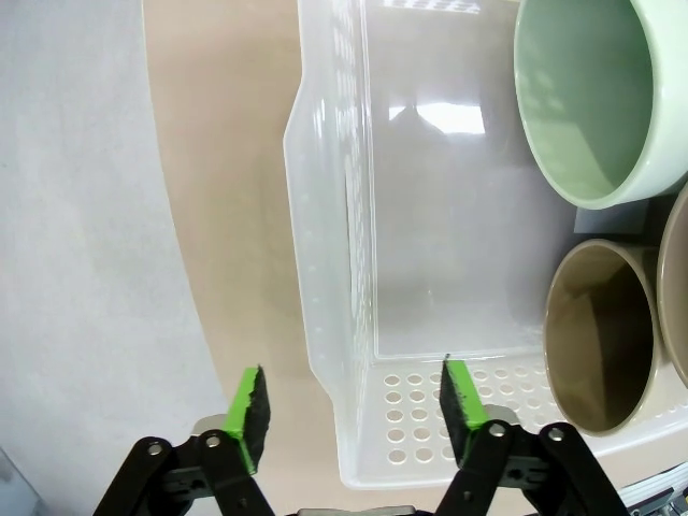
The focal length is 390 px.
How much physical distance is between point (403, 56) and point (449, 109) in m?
0.030

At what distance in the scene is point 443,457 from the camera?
15.7 centimetres

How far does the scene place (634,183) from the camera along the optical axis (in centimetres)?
8.8

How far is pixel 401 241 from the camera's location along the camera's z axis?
0.598 feet

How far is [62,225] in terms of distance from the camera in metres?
1.084

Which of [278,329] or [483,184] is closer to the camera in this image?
[483,184]

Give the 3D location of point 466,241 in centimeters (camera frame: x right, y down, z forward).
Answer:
(5.9, -1.1, 18.1)

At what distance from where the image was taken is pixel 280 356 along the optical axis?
0.708ft

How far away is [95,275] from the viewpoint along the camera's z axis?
1159 millimetres

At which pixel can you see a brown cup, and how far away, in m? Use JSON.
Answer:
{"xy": [599, 333], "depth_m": 0.175}

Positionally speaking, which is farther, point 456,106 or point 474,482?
point 456,106

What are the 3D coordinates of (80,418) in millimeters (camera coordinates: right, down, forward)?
(-1314, 774, 1517)

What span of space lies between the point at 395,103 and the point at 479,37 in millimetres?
49

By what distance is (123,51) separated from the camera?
847 mm

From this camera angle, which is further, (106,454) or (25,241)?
(106,454)

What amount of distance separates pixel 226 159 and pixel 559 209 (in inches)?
6.37

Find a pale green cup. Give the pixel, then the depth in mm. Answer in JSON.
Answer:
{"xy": [587, 90], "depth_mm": 133}

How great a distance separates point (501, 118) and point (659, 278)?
95 mm

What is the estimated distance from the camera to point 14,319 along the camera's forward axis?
1287 mm
